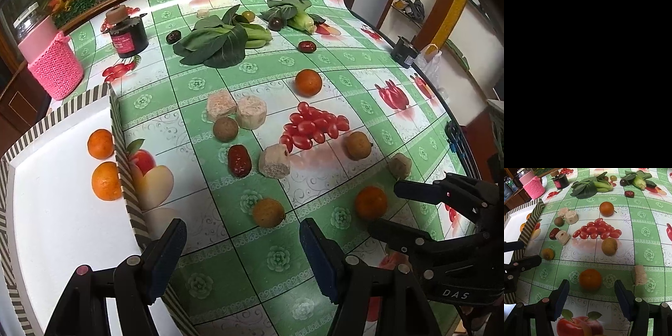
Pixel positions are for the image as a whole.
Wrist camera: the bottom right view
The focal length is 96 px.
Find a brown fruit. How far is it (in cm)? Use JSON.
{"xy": [609, 246], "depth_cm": 14.0}
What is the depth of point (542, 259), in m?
0.185
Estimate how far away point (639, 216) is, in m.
0.177
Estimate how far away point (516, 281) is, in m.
0.081
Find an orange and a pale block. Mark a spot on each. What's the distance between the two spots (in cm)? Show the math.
Orange: at (590, 279), depth ≈ 12.4 cm
Pale block: at (639, 277), depth ≈ 11.3 cm
Gap in the image plane ≈ 6.5 cm
Depth gap = 12.4 - 11.3 = 1.1 cm
Total distance = √(gap in the image plane² + depth gap²) = √(6.5² + 1.1²) = 6.6 cm
